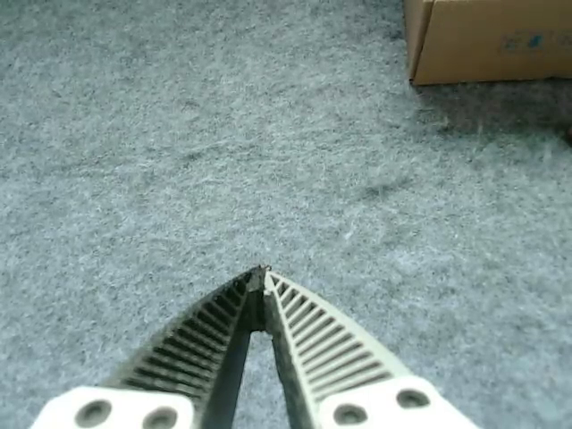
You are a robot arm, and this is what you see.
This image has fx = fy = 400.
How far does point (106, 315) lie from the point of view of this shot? 18.3 centimetres
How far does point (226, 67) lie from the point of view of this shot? 22.6 centimetres
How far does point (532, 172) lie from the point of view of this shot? 17.9 centimetres
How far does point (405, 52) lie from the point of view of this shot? 21.2 centimetres
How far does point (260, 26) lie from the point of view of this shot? 23.3 centimetres
